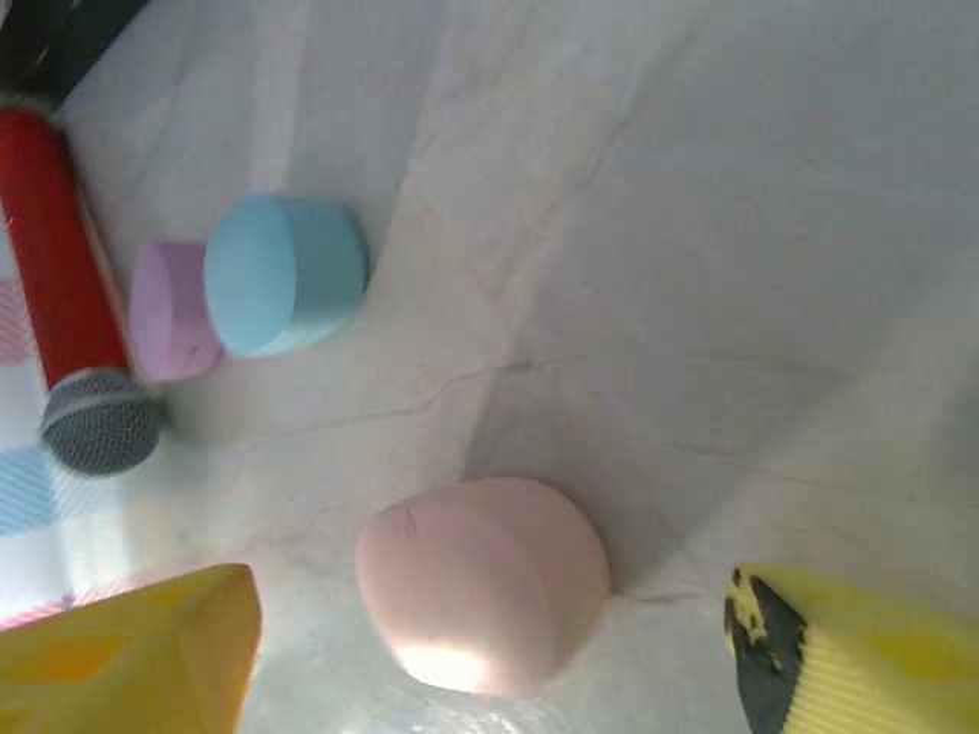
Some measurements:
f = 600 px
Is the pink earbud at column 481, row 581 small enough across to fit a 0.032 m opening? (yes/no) no
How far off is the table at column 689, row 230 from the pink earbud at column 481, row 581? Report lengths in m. I'd say 0.071 m.
